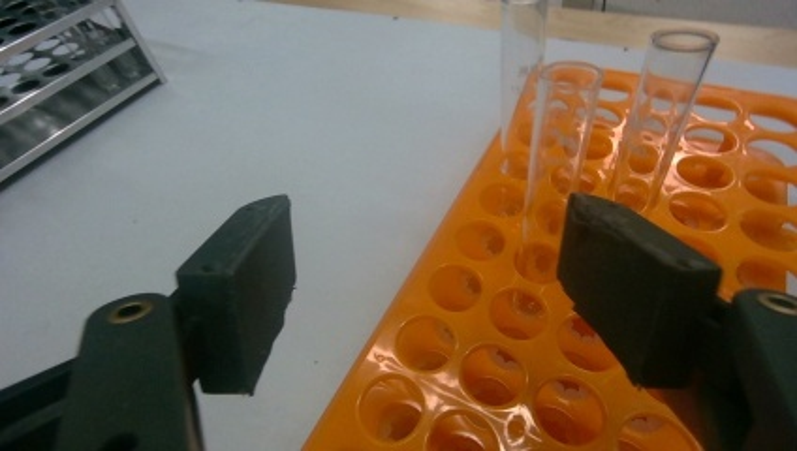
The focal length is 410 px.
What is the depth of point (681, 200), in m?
0.156
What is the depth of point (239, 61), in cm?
36.6
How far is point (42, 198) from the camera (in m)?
0.273
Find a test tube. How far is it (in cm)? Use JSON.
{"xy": [679, 51], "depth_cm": 10.2}
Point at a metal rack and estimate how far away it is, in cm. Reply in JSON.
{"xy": [78, 64], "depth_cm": 29.9}
